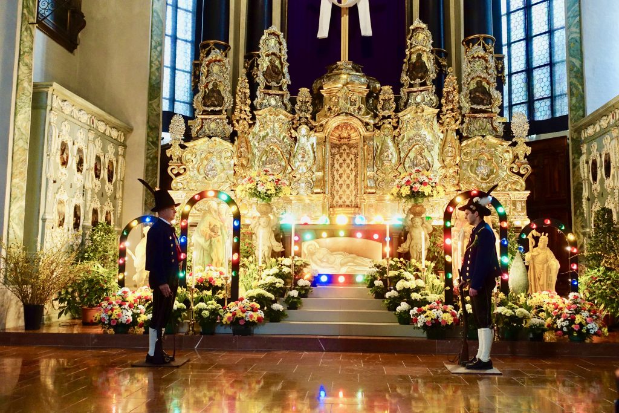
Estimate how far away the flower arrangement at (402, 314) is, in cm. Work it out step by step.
Edges: (402, 301), (402, 325)
True size ≈ 38.4 cm
Size in the image = 325 - 301 = 24 px
Focal length ≈ 600 px
Distance = focal length · true size / size in the image = 600 · 38.4 / 24 = 960.0 cm
